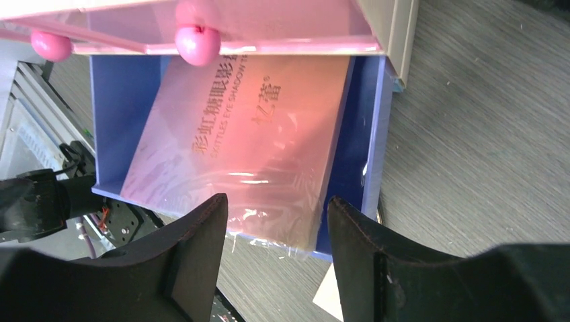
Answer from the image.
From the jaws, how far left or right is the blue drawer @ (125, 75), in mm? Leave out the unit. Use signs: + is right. -135
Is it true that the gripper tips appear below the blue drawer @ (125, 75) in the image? yes
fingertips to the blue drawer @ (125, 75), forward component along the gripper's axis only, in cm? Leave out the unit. 14.3
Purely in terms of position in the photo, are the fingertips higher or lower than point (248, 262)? higher
